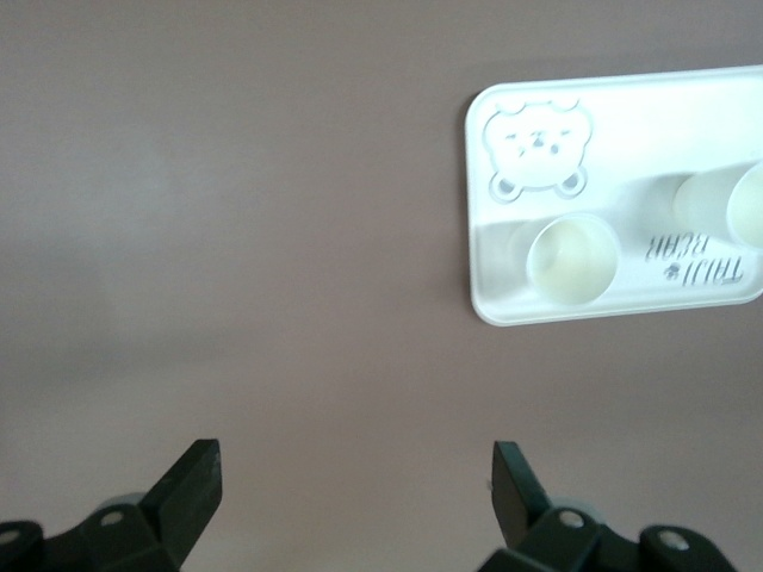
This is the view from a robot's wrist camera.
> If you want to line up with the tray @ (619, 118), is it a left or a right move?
right
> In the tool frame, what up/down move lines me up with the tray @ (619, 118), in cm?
up: 19.9 cm
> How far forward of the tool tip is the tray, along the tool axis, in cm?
28.0 cm
